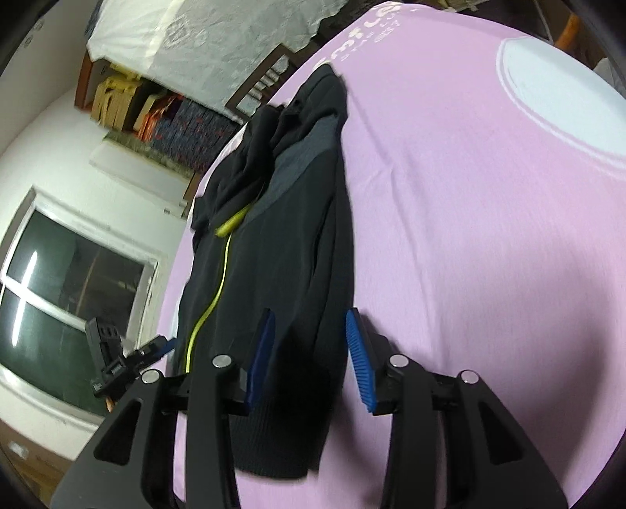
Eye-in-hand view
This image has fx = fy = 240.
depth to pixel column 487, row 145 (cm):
8.7
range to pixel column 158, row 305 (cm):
114.9
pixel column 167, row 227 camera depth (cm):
132.2
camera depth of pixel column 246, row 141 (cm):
31.7
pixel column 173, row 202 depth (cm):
134.4
